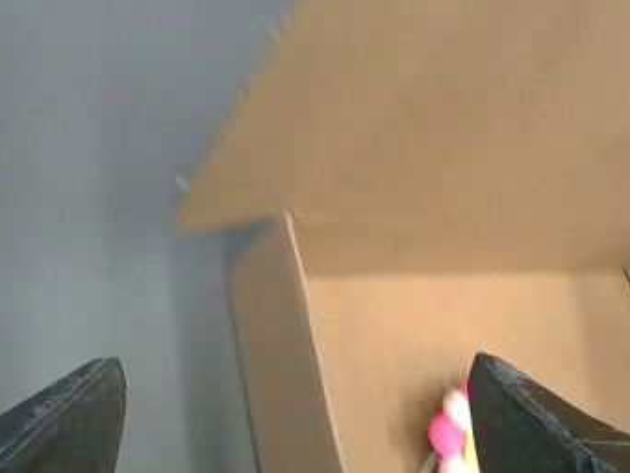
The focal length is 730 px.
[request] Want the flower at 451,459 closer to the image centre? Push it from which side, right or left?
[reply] Right
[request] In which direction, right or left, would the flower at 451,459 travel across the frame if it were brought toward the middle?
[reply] Left
